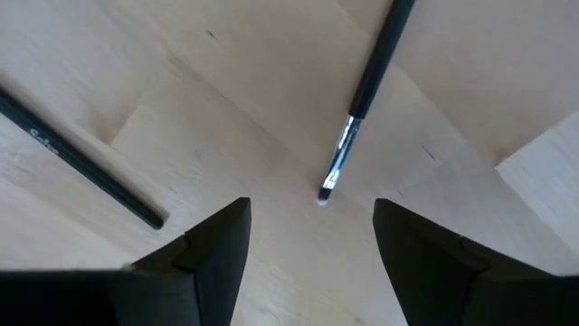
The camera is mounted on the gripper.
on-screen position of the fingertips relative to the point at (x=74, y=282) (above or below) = above
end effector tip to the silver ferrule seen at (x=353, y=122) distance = 3.5 cm
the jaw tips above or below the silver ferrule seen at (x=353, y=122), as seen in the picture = below
